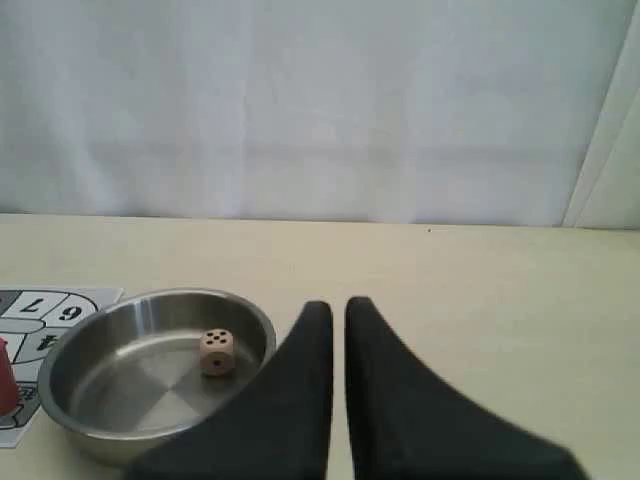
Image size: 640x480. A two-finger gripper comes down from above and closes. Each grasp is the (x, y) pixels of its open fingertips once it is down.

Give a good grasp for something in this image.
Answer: [[189, 363], [246, 358]]

